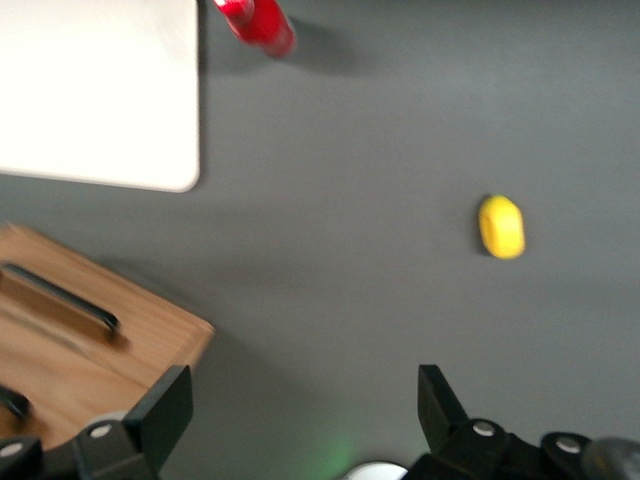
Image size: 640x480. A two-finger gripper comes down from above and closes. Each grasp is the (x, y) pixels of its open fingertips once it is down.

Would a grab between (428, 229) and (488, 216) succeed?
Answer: No

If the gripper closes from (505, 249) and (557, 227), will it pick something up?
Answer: No

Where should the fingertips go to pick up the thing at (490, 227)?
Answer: [[470, 232], [526, 223]]

